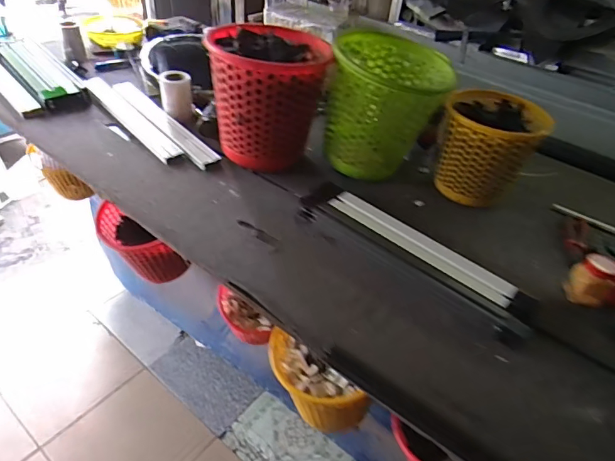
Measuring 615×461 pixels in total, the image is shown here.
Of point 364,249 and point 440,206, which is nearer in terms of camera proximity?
point 364,249

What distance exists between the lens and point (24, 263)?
232.8 cm

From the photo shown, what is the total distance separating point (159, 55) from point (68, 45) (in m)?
0.40

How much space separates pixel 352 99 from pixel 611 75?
5.691ft

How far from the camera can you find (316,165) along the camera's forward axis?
102.4 centimetres

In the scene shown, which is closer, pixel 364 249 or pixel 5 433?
pixel 364 249

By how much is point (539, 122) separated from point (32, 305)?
2257 mm

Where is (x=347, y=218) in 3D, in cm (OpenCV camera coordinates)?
(7.8, -2.3, 82.9)

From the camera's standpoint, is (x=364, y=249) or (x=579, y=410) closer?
(x=579, y=410)

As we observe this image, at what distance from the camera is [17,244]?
2446 mm

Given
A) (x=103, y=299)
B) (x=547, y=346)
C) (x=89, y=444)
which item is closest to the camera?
(x=547, y=346)

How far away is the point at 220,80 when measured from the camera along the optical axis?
0.85 meters

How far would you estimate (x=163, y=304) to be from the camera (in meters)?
1.75

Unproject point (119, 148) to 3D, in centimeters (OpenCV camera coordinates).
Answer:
(-44.5, -19.4, 100.6)

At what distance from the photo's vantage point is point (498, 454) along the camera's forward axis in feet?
1.75

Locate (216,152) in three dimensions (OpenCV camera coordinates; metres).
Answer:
(-0.213, -0.183, 0.998)

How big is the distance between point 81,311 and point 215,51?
1719 mm

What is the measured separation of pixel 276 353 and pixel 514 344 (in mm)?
497

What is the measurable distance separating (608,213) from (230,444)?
1444mm

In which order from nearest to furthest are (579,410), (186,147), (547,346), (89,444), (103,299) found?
(579,410), (547,346), (186,147), (89,444), (103,299)

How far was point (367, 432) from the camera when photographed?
1313mm

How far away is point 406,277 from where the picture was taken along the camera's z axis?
0.73 metres

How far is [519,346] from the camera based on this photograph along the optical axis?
0.65 metres
